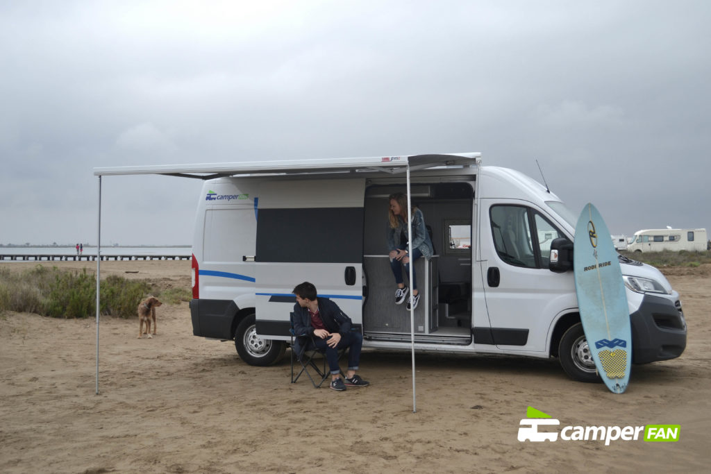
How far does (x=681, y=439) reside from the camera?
17.6 feet

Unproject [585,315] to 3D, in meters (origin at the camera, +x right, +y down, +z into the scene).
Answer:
(2.50, 0.85, 7.12)

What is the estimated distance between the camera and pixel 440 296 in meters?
9.29

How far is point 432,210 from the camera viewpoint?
9805mm

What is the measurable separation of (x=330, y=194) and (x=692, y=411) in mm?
4695

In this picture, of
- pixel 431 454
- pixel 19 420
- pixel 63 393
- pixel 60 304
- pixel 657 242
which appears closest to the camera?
pixel 431 454

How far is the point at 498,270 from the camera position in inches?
303

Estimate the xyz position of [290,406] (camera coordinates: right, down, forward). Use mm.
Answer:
(-665, 1736, 6711)

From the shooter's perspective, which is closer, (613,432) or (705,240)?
(613,432)

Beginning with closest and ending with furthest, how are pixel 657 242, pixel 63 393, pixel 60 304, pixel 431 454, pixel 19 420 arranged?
pixel 431 454 < pixel 19 420 < pixel 63 393 < pixel 60 304 < pixel 657 242

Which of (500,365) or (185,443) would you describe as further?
(500,365)

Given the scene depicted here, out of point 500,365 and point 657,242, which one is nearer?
point 500,365

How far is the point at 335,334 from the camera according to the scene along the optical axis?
7.32 m

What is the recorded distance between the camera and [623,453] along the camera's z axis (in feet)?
16.6

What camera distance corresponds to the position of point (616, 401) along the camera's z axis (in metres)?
6.65

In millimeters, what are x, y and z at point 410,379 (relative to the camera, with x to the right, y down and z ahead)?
(670, 1726, 7941)

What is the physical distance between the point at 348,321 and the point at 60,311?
8943 millimetres

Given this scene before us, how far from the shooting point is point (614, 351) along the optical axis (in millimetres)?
7039

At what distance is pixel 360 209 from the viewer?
8.21m

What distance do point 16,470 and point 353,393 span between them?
3431mm

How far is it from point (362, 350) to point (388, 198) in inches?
106

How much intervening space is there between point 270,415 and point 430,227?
370 centimetres

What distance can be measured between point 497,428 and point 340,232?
3363 mm
